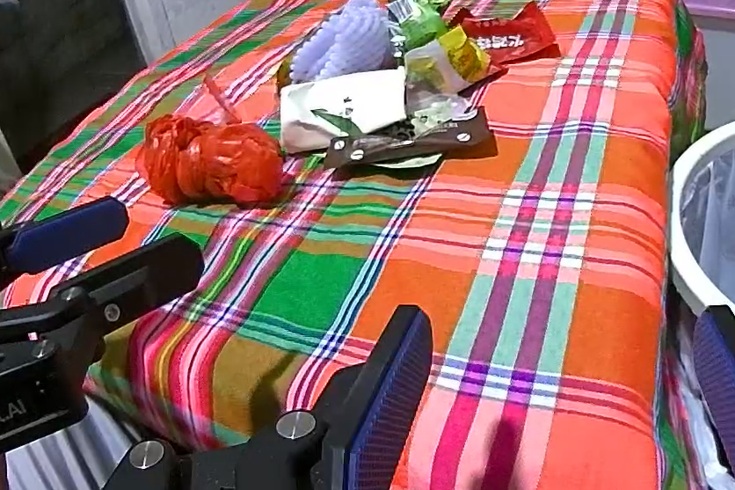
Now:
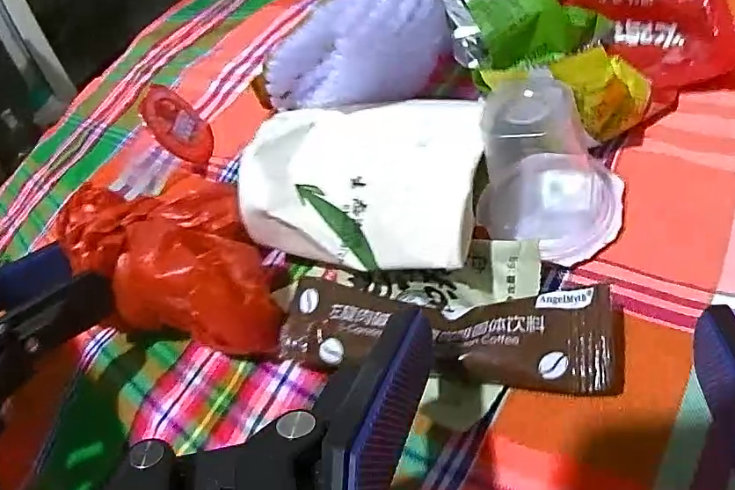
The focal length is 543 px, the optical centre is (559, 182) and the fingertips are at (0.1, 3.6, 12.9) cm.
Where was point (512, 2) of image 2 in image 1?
[422, 26]
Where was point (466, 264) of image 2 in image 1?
[403, 130]
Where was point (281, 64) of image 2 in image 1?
[304, 53]
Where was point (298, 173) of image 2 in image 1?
[311, 105]
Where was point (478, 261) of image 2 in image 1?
[407, 124]
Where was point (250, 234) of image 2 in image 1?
[280, 143]
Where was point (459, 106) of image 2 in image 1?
[394, 71]
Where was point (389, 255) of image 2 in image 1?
[365, 126]
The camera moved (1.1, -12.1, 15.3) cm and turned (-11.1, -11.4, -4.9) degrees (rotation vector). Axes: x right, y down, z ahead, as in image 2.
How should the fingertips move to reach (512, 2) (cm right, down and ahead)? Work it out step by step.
Match in image 1: (422, 26)
Lens distortion: too large to triangulate
Depth ≈ 18.6 cm
Right of the camera ≈ -1.7 cm
Down from the camera ≈ -6.4 cm
Offset = (right, down, depth) - fingertips = (-1.7, -6.4, 18.6) - (0.1, 3.6, 12.9) = (-1.8, -10.0, 5.7) cm
Between the fingers? no
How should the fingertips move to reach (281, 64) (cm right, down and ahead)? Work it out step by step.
Match in image 1: (304, 53)
Lens distortion: large, but it has little effect on this depth
With the camera's turn undone = (304, 53) rotated by (11.1, 11.4, 4.9) degrees = (430, -69)
Shift in x = 430 - 281 = 149 px
Pixels from centre = 430 - 559 = -129 px
Depth = (focal length * move right - pixels from centre * move ahead) / shift = (543 * 1.1 - (-129) * 15.3) / 149 = (597.3 - (-1973.7)) / 149 = 2571 / 149 = 17.3 cm
Right of the camera ≈ -10.0 cm
Down from the camera ≈ -4.2 cm
Offset = (right, down, depth) - fingertips = (-10.0, -4.2, 17.3) - (0.1, 3.6, 12.9) = (-10.1, -7.8, 4.4) cm
Between the fingers? no
